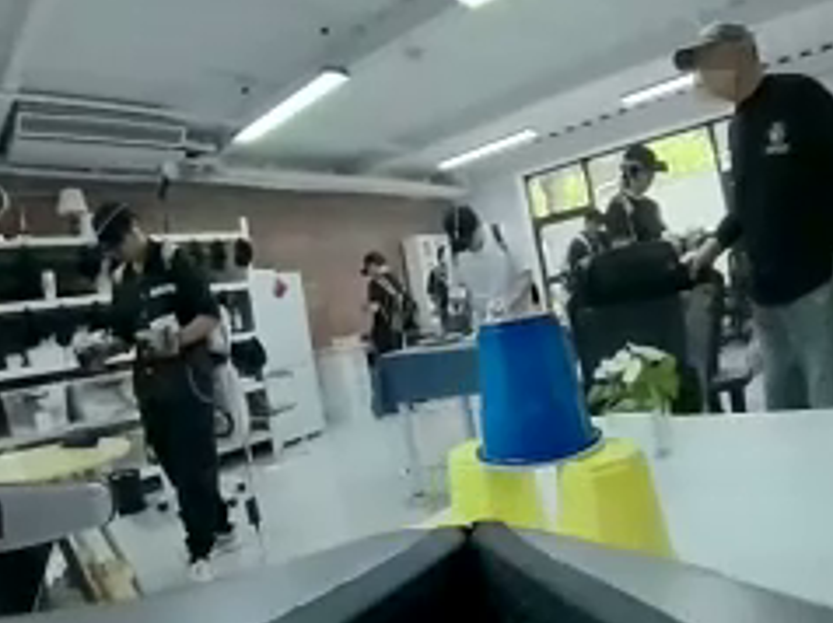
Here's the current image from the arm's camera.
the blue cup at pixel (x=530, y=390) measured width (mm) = 54
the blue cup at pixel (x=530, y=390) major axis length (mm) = 78
